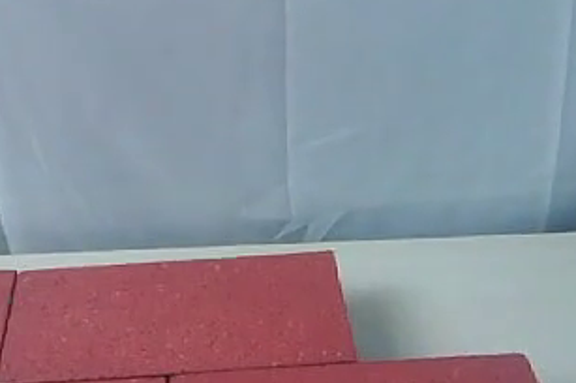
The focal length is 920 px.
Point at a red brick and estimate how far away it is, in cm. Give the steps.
Position in the image: (250, 310)
Edge pixels: (10, 328), (344, 307)
Apparent size = √((344 − 10)² + (328 − 307)²) = 335 px
Physical size ≈ 23.1 cm
Distance = focal length × physical size ÷ apparent size = 920 × 23.1 ÷ 335 = 63.4 cm
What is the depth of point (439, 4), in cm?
66.8
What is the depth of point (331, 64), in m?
0.70
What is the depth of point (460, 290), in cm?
72.4
